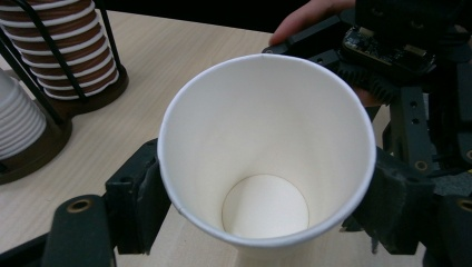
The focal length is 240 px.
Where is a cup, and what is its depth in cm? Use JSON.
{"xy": [262, 145], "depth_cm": 12.2}
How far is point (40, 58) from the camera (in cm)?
24.0
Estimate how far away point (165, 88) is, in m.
0.32
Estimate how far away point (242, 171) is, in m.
0.15
